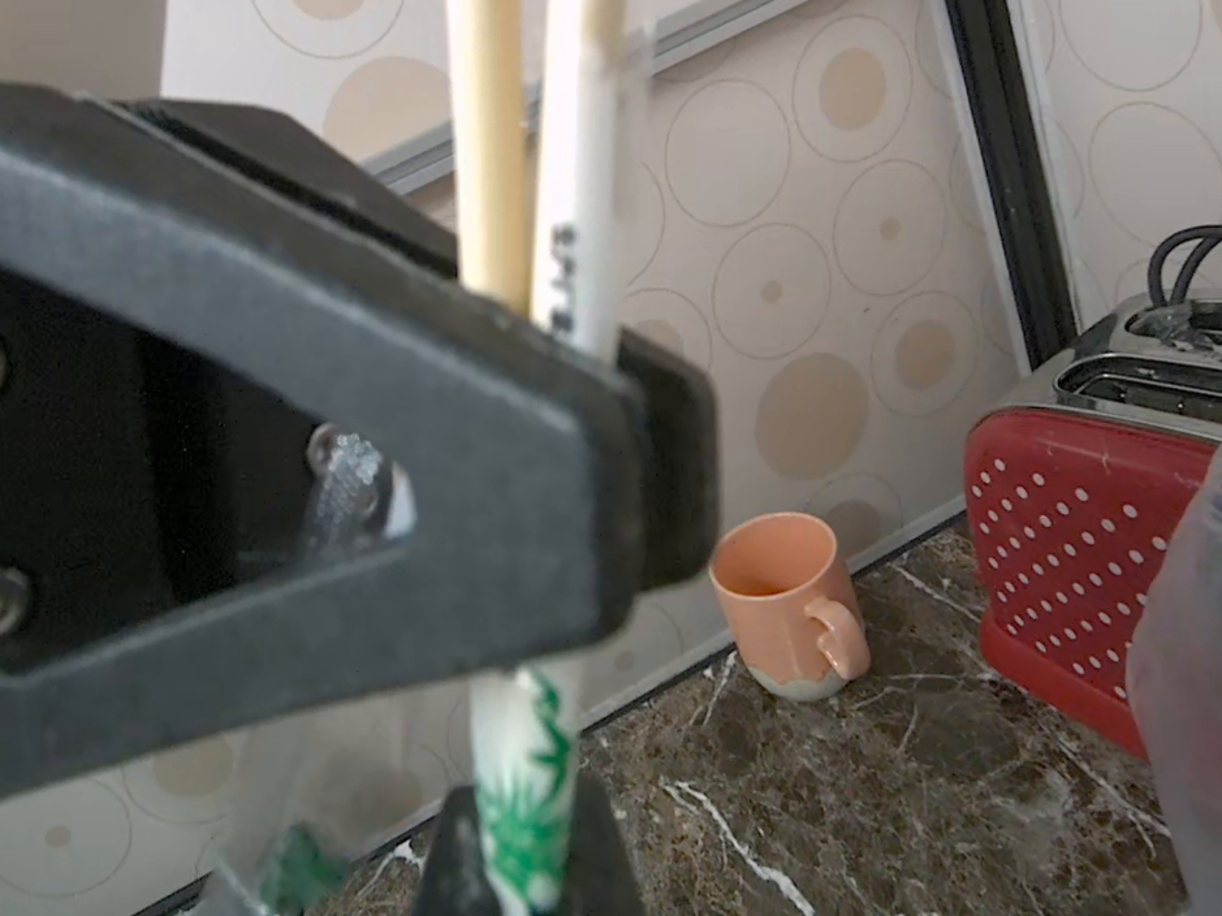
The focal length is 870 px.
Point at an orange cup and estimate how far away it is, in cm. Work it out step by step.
Location: (785, 599)
Edge pixels: (731, 628), (851, 586)
Size in pixels = sqrt((851 - 731)^2 + (628 - 586)^2) = 127 px
Real size ≈ 8.4 cm
Depth = focal length * real size / size in pixels = 870 * 8.4 / 127 = 57.5 cm
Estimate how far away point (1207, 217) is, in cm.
58.3
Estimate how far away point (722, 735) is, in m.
0.614
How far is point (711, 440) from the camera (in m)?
0.068
